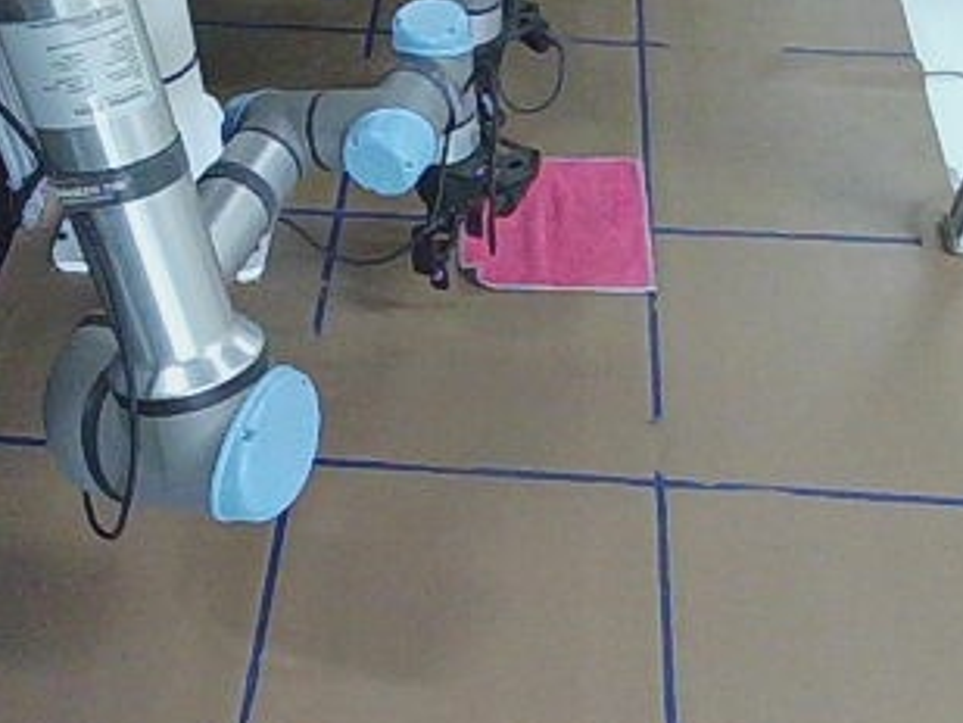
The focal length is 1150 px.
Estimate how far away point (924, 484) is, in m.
1.231
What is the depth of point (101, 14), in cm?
66.1
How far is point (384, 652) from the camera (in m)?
1.117
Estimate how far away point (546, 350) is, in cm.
134.5
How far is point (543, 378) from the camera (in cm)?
131.5
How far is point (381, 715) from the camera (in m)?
1.081
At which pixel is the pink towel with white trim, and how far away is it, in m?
(584, 222), 1.464 m
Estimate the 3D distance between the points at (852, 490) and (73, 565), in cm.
82.0
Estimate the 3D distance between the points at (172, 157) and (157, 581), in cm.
54.1
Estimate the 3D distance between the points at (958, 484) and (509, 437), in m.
0.482
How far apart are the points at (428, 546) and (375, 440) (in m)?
0.152
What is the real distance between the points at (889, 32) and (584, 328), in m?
0.779
